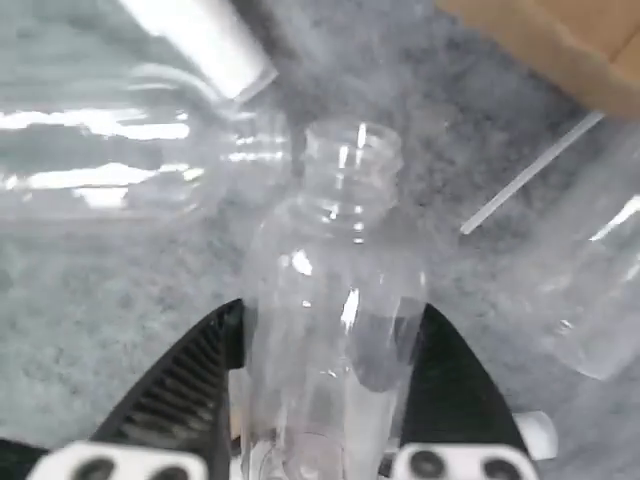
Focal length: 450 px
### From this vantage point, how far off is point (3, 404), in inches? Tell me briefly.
The depth of point (3, 404) is 7.2 inches.

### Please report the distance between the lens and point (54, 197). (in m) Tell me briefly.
The camera is separated from point (54, 197) by 0.143 meters.

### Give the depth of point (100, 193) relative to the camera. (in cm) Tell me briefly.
Seen from the camera, point (100, 193) lies at a depth of 14.3 centimeters.

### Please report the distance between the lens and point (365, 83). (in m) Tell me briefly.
The z-distance from the camera to point (365, 83) is 0.128 meters.

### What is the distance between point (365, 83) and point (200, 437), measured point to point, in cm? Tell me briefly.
The distance from point (365, 83) to point (200, 437) is 9.9 centimeters.

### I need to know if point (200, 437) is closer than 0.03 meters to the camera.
nope

